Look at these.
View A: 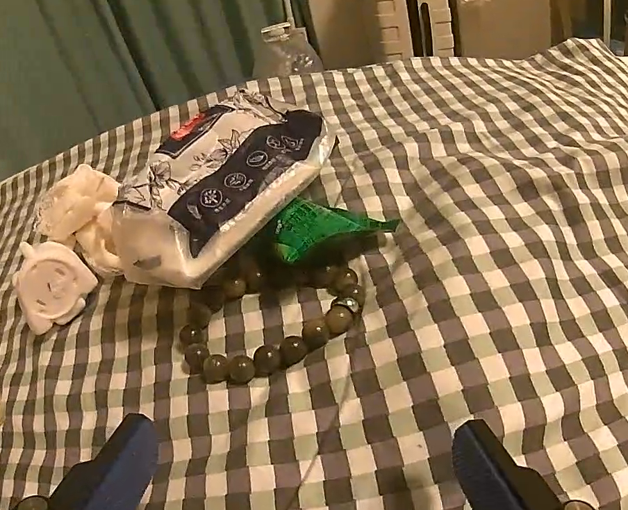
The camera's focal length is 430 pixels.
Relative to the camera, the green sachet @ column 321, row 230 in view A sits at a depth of 19.4 cm.
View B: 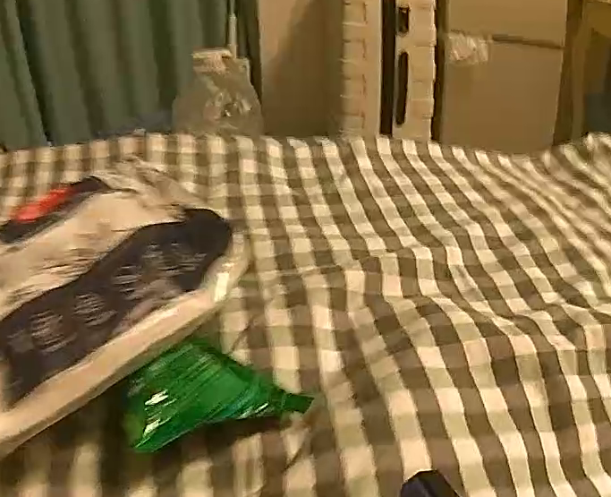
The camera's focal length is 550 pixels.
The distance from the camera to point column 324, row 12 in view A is 163.1 cm.
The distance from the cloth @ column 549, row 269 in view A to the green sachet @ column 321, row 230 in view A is 10.5 cm.
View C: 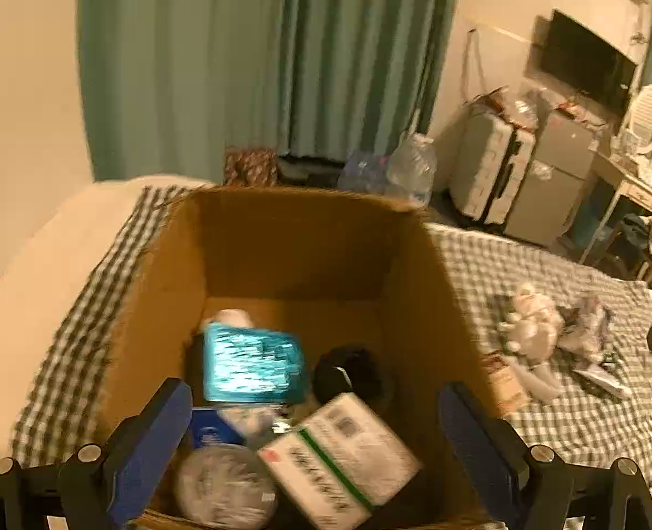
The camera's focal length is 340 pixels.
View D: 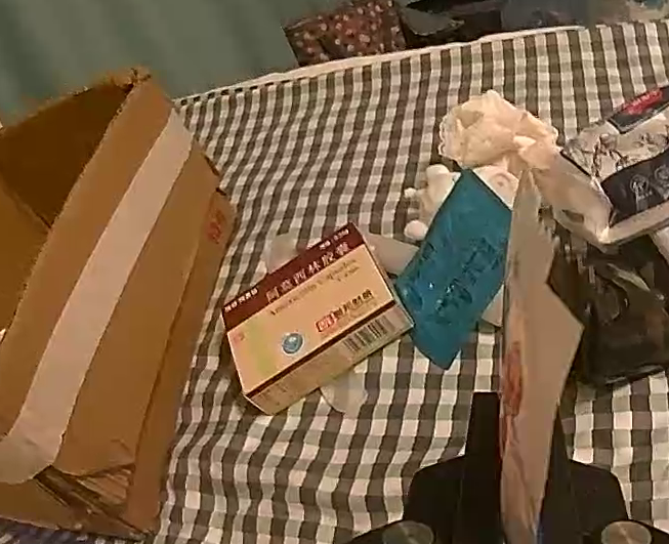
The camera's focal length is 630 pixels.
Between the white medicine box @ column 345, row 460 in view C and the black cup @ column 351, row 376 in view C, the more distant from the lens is the black cup.
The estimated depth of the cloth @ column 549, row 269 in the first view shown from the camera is 17.0 cm.
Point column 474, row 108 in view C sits 164.2 cm from the camera.
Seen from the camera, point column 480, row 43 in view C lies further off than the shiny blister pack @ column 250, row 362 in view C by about 120.5 cm.
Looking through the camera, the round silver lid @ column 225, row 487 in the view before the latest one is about 18.3 cm away.
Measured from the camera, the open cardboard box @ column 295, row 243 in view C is 32.6 cm away.
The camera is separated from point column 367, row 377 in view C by 28.4 cm.
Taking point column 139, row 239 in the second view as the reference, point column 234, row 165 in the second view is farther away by 15.3 cm.
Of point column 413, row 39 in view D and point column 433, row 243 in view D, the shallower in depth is point column 433, row 243 in view D.
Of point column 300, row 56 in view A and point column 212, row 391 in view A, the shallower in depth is point column 212, row 391 in view A.
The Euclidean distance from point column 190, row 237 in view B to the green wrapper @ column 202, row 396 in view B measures 5.5 cm.
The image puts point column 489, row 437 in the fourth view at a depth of 10.3 cm.
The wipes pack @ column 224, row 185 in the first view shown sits 18.4 cm from the camera.
